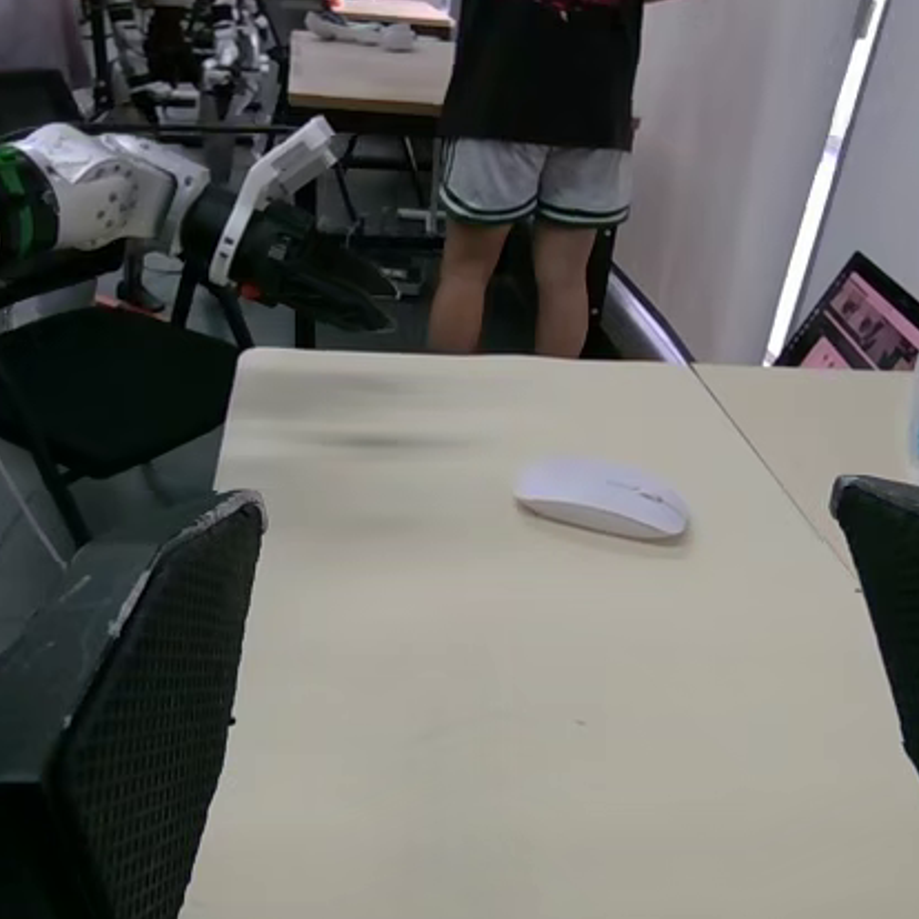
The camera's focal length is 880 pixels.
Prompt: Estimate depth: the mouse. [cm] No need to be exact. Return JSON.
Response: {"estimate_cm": 55}

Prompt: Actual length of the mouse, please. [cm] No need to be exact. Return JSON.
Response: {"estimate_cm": 11}

